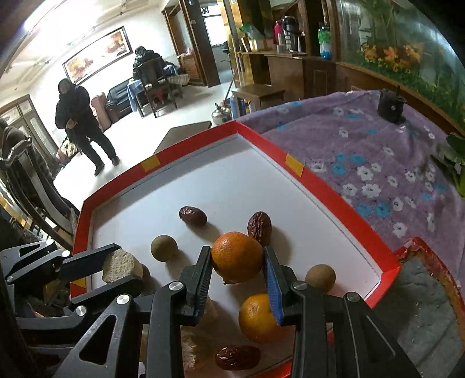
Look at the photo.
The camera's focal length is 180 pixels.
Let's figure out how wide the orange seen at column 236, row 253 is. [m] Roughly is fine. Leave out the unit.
0.03
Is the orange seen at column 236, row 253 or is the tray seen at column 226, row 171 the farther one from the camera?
tray
